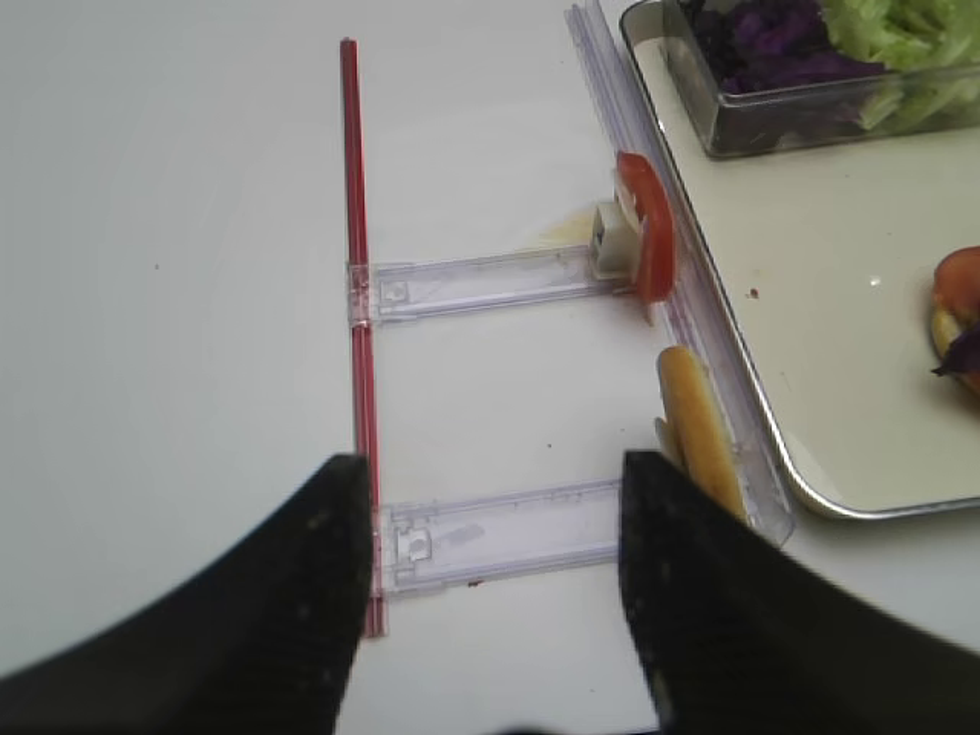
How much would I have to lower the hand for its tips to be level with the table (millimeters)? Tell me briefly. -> I'd estimate 213 millimetres.
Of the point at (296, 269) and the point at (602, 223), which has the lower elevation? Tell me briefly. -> It's the point at (296, 269).
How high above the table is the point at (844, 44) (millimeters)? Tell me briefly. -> Its height is 37 millimetres.
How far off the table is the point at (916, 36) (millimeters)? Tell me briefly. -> Its height is 35 millimetres.
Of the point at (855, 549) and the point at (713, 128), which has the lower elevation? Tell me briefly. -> It's the point at (855, 549).
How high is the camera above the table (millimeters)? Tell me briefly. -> It's 330 millimetres up.
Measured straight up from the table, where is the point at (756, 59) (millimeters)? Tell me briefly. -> It's 35 millimetres up.
